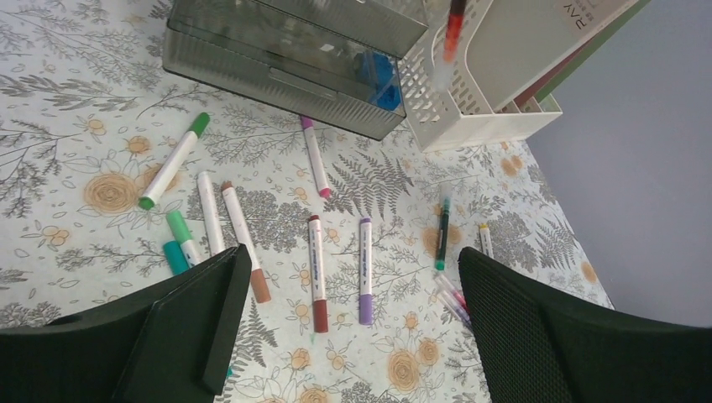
Suppose a robot drags the green marker at (176, 159) a little to the right. Relative to the image, is that away from the centre or toward the centre?
toward the centre
If the green marker at (176, 159) and the purple-capped marker at (364, 260) were swept rightward together in the camera's view, which of the green marker at (176, 159) or the purple-capped marker at (364, 260) would be at the back, liable to be bumped from behind?
the green marker
After a quarter turn clockwise of the image, which of the green marker at (176, 159) or the purple-capped marker at (364, 260) lies closer to the left edge?
the purple-capped marker
